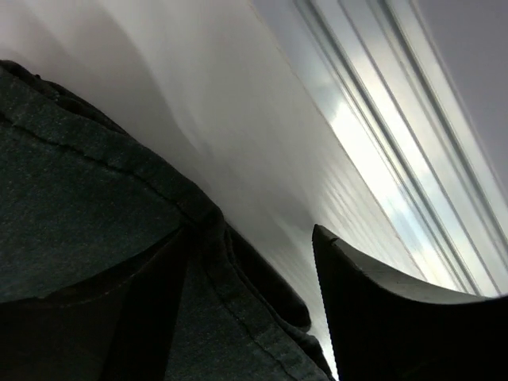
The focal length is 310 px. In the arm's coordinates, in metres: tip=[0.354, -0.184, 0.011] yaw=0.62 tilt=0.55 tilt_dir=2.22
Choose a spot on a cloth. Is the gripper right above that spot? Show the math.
Cloth: at (92, 200)
Going straight down, the gripper lands at: (248, 230)
Offset right in the picture ≈ -0.063 m
Offset up in the picture ≈ 0.023 m
Picture right, in the arm's axes = (cos(yaw), sin(yaw)) = (cos(0.62), sin(0.62)) = (0.814, 0.581)
Picture up, in the arm's axes = (-sin(yaw), cos(yaw)) = (-0.581, 0.814)
Move = offset right * picture right + offset up * picture up = -0.063 * (0.814, 0.581) + 0.023 * (-0.581, 0.814) = (-0.065, -0.018) m
Target = tip + move = (0.354, -0.184) + (-0.065, -0.018) = (0.289, -0.202) m
Length of the move = sqrt((-0.065)^2 + (-0.018)^2) = 0.067 m
Lined up (within 0.02 m)? 0.067 >= 0.02, so no
